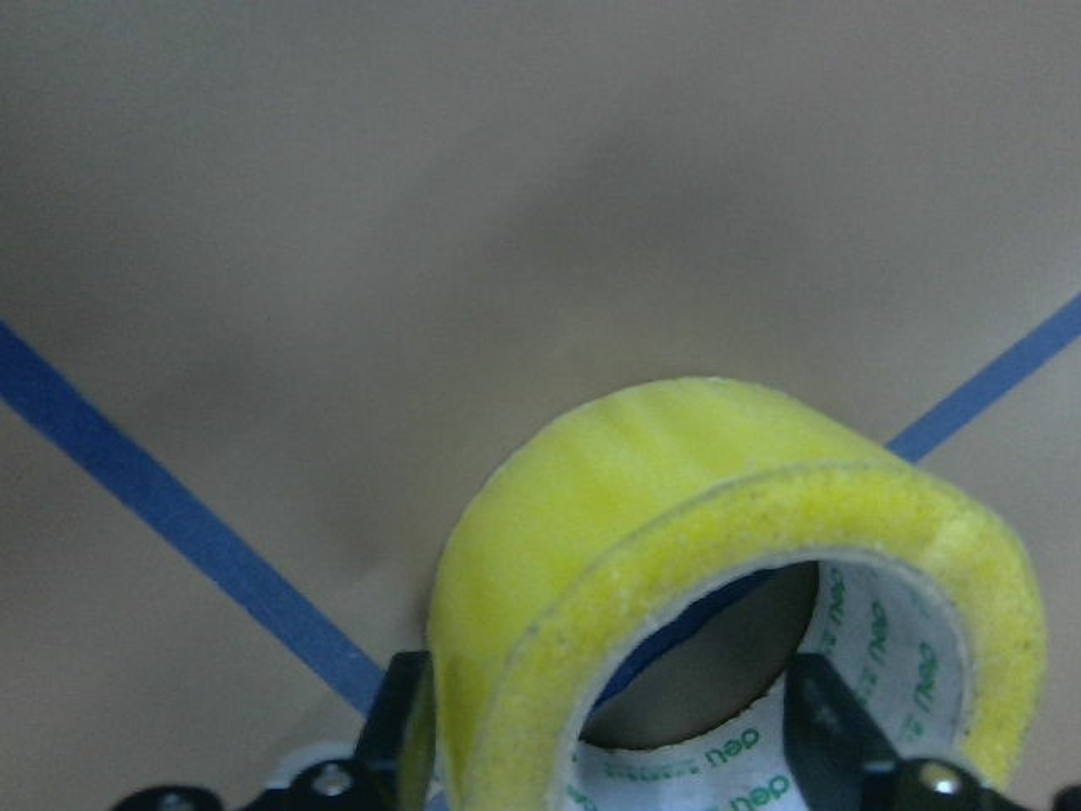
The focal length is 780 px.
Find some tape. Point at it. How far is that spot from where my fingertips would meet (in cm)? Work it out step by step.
Where the fingertips would meet: pixel (605, 689), depth ≈ 16.0 cm
Tape: pixel (669, 490), depth ≈ 12.6 cm
Forward = object depth - fingertip depth = 12.6 - 16.0 = -3.4 cm
Right of the fingertips ≈ 0.8 cm
Down from the fingertips ≈ -4.4 cm
Straight-line distance = √(forward² + right² + down²) = √((-3.4)² + 0.8² + (-4.4)²) = 5.6 cm
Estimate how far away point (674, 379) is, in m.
0.168
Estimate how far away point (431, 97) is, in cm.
14.0
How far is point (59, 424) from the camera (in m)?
0.141
